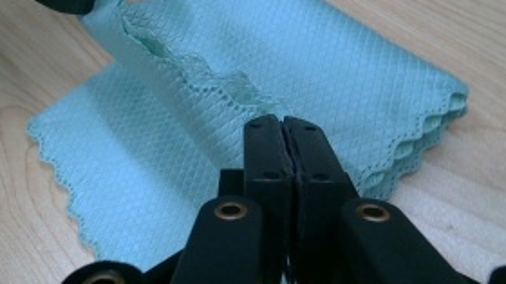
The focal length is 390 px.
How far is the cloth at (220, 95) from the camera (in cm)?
15.0
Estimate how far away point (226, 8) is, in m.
0.170
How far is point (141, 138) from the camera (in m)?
0.158
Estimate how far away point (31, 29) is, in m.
0.206
